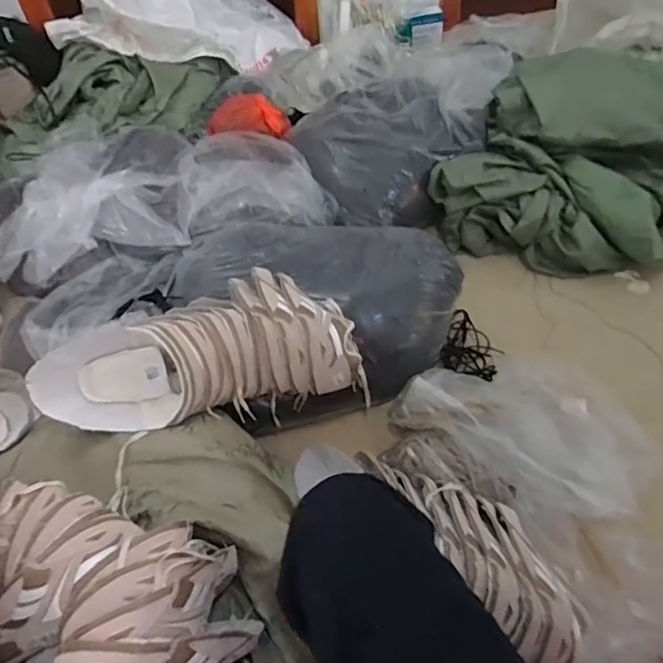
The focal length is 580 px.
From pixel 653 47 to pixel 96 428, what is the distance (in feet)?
5.151

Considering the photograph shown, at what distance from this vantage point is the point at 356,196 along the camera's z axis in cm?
137.5

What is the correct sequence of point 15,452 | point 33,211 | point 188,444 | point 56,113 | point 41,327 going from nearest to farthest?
point 188,444, point 15,452, point 41,327, point 33,211, point 56,113

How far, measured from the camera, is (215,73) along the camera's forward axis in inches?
70.36

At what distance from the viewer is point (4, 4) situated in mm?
1657

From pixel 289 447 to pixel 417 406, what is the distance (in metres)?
0.253

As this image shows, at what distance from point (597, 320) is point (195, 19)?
1.406m

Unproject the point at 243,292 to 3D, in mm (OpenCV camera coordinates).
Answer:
(-152, -67, 1000)

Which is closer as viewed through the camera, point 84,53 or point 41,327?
point 41,327

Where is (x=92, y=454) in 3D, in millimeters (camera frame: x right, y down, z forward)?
(-361, 186, 877)

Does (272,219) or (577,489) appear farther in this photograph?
(272,219)

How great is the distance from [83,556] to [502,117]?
1247 millimetres

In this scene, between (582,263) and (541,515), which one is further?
(582,263)

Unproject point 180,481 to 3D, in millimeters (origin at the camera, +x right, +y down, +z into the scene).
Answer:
(-218, 215, 834)

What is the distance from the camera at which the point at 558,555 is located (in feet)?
2.871

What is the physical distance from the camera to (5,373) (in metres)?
1.075

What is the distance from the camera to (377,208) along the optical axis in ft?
4.417

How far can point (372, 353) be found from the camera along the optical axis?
1.082 metres

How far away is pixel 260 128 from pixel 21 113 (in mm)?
685

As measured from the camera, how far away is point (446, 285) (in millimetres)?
1121

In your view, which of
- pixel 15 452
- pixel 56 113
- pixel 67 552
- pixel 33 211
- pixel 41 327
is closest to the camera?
pixel 67 552

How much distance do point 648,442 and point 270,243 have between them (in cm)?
81.9

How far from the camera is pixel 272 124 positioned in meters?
1.518
